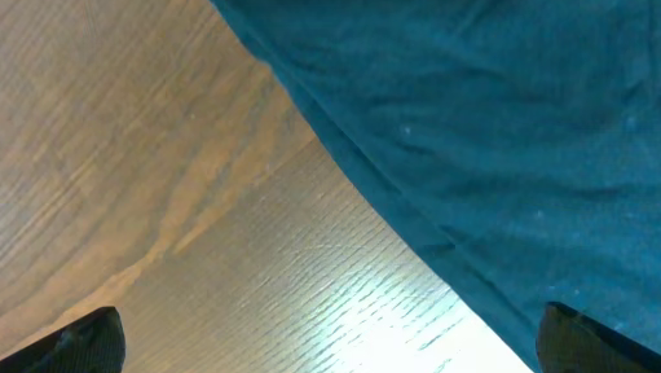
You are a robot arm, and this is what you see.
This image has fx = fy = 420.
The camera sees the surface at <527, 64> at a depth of 22.2 centimeters.
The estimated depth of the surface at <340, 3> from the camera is 23.3 centimeters.
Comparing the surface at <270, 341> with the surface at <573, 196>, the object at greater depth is the surface at <270, 341>.
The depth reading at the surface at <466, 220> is 24.0 centimeters.
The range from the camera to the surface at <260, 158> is 26.2 centimeters.
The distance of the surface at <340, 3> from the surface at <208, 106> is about 10.1 centimeters.
